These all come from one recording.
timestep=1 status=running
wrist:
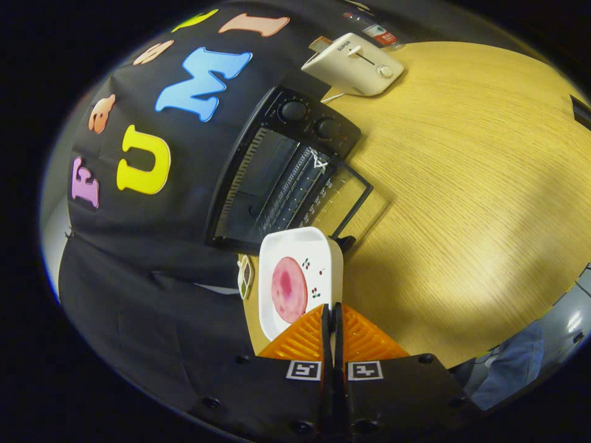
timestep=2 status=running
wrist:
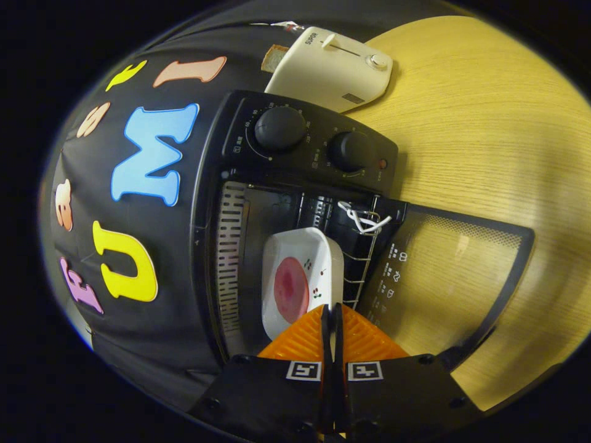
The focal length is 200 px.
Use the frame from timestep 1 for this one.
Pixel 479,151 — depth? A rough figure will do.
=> 121 mm
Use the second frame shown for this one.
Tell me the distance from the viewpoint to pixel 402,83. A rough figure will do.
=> 173 mm
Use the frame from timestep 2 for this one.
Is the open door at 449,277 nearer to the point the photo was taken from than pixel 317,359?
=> Nope
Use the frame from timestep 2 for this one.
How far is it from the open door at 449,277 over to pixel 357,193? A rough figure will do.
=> 111 mm
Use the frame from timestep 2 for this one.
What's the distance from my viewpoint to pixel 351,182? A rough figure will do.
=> 151 mm
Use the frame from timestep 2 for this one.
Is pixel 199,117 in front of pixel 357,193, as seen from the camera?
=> Nope
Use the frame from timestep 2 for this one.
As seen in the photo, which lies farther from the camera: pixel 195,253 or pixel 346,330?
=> Pixel 195,253
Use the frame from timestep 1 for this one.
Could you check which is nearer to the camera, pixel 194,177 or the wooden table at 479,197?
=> The wooden table at 479,197
